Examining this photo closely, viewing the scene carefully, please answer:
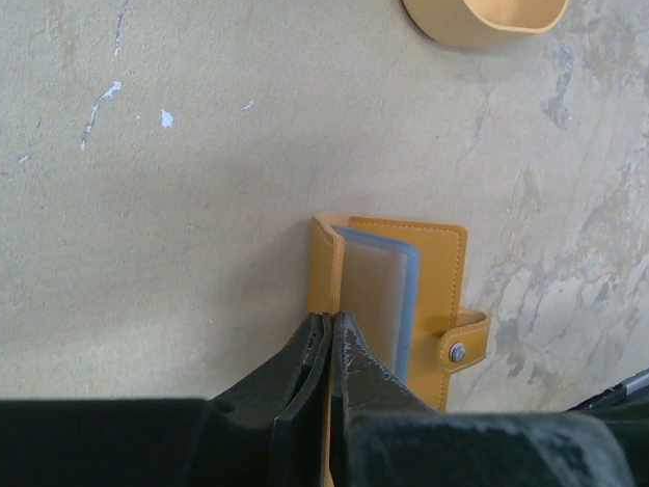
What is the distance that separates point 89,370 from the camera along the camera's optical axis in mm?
188

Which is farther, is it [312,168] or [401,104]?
[401,104]

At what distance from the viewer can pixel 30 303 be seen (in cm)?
17.6

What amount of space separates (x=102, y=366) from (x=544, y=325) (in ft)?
0.99

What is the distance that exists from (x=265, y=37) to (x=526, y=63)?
18.9 centimetres

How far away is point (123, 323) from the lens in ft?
0.63

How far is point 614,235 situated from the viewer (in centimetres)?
37.0

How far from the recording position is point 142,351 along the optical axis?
19.7 cm

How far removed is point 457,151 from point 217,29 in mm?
153

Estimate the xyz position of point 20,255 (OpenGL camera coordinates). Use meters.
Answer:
(-0.113, -0.005, -0.173)

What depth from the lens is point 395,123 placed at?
247mm

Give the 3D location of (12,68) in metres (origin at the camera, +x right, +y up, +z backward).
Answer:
(-0.110, 0.062, -0.166)

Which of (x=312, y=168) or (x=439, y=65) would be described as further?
(x=439, y=65)

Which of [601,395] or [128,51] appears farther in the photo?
[601,395]

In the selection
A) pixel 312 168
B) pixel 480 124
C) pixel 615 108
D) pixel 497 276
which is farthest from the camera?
pixel 615 108

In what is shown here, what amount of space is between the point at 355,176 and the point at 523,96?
0.15 metres

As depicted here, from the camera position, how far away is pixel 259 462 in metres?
0.05

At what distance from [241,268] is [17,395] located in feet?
0.32

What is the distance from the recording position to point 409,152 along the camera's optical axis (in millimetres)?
254

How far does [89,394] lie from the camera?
0.619 feet

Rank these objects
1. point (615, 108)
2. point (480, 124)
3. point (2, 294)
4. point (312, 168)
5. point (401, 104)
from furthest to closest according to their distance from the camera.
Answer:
point (615, 108) → point (480, 124) → point (401, 104) → point (312, 168) → point (2, 294)

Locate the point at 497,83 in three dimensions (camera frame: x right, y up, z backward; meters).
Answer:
(0.113, 0.104, -0.283)

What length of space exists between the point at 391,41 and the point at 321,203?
98mm
